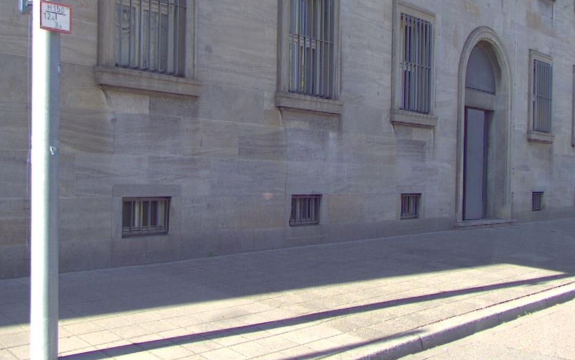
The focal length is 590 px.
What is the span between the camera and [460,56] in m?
14.3

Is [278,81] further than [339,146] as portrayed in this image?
No

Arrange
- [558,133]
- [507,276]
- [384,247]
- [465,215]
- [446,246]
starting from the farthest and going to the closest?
[558,133], [465,215], [446,246], [384,247], [507,276]

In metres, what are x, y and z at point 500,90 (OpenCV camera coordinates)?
(5.54, -2.26, 16.33)

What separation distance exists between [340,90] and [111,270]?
18.3 feet

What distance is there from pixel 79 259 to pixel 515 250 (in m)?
7.49

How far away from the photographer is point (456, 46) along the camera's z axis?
14.1 metres

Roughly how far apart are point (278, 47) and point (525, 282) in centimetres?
500

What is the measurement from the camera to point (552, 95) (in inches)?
712

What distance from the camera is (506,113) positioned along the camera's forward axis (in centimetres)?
1627

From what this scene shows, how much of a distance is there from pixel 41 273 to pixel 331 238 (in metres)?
5.55

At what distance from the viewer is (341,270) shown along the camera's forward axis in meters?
8.19

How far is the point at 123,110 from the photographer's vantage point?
7678mm

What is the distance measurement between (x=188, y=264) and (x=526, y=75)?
1250cm

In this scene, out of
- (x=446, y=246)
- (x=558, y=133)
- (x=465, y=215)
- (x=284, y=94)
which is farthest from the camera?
(x=558, y=133)

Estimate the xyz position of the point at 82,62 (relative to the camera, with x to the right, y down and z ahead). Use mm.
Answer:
(-2595, -1429, 7217)

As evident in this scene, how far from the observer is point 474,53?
15.3 meters

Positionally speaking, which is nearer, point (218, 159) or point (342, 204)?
point (218, 159)

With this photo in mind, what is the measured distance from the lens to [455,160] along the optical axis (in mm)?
14171

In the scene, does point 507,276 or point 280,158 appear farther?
point 280,158

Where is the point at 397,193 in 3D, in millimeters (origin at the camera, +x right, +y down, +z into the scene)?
(2203, 267, 12440)

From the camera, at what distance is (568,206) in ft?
63.2

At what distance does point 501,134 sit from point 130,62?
11.5 metres
